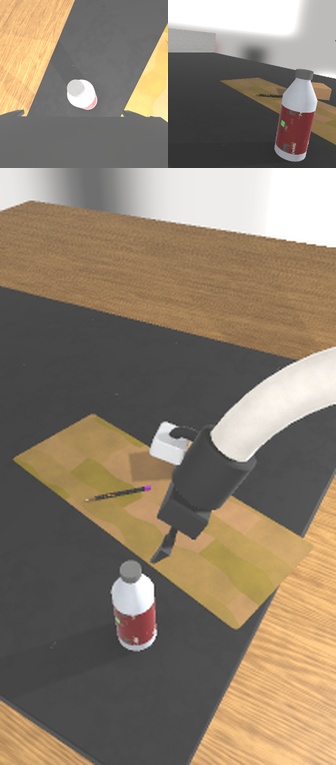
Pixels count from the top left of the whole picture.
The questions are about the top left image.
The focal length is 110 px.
The estimated distance from point (83, 112) to the bottle at (78, 91) is 6.6 inches.
The estimated distance from point (16, 66) to point (92, 40) is 60.2 inches.
The estimated distance from point (147, 78) to point (73, 6) is 16.5 inches.
The estimated distance from point (60, 41) to point (122, 22) is 9.7 inches.
